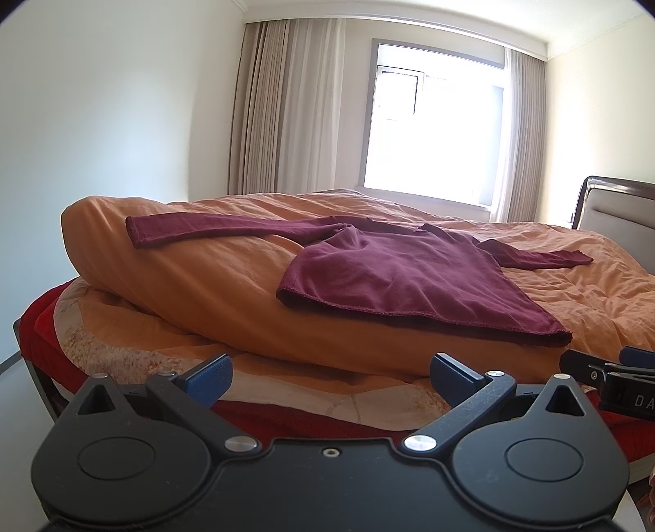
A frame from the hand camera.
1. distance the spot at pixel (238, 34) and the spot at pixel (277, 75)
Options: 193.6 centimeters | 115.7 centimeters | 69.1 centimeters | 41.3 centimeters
69.1 centimeters
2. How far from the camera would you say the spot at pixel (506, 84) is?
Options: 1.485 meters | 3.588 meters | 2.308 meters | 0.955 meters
2.308 meters
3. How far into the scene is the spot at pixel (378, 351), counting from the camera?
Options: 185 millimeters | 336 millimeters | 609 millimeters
336 millimeters
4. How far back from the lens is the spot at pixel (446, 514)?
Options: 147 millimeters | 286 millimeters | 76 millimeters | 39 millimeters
39 millimeters
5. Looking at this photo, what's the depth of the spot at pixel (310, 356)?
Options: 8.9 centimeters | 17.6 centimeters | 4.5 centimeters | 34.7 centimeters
34.7 centimeters
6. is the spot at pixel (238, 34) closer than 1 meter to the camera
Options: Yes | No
No
